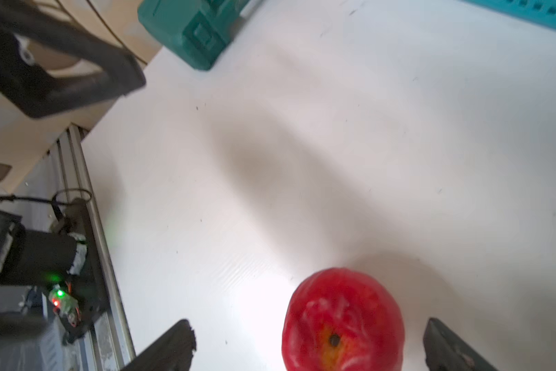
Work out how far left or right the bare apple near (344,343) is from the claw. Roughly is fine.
Roughly 2 cm to the right.
